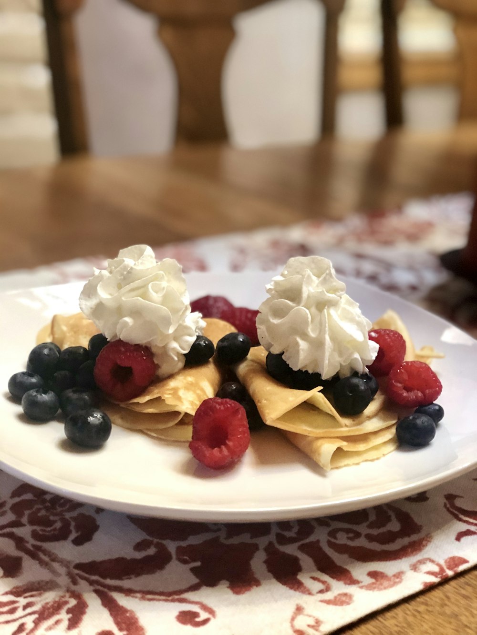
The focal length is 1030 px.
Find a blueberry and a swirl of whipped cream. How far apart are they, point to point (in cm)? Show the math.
Blueberry: pixel (88, 428), depth: about 37.1 cm
Swirl of whipped cream: pixel (144, 305), depth: about 40.6 cm
Offset across the image: about 4.8 cm
Depth offset = 40.6 - 37.1 = 3.5 cm
Distance = sqrt(offset across the image^2 + depth offset^2) = sqrt(4.8^2 + 3.5^2) = 5.9 cm
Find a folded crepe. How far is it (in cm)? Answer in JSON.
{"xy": [323, 415], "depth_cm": 39.8}
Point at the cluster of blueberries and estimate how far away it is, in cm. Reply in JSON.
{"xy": [64, 390], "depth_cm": 41.0}
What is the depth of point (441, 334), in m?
0.466
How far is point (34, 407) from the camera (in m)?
0.387
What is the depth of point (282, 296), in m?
0.422
